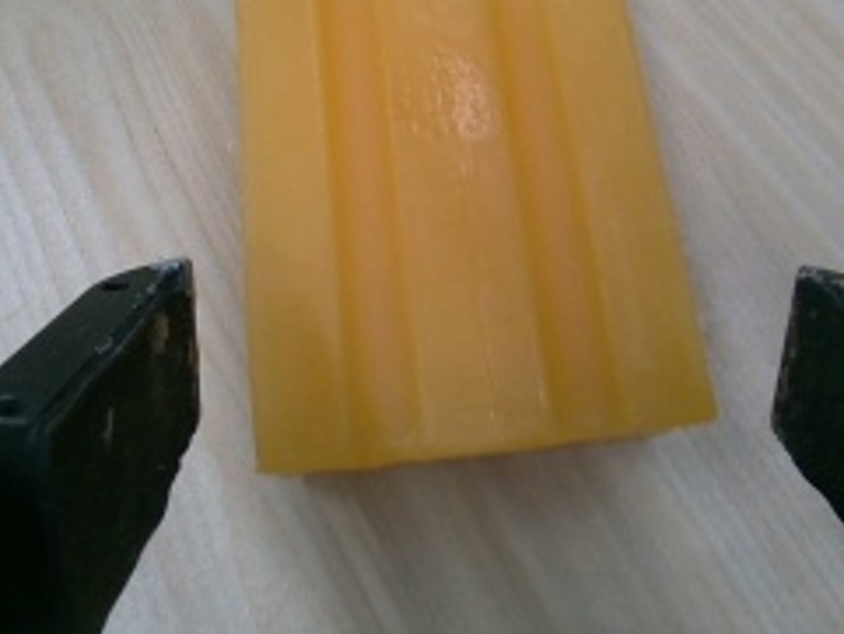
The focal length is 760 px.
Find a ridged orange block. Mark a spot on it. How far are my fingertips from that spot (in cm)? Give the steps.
Where the fingertips would meet: pixel (472, 289), depth ≈ 11.2 cm
Ridged orange block: pixel (471, 320), depth ≈ 12.3 cm
Ahead = object depth − fingertip depth = 12.3 − 11.2 = 1.1 cm
Right of the fingertips ≈ 0.1 cm
Down from the fingertips ≈ 0.6 cm
Total distance = √(ahead² + right² + down²) = √(1.1² + 0.1² + 0.6²) = 1.3 cm
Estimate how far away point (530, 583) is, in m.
0.14
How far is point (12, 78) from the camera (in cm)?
16.9
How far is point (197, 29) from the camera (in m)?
0.17
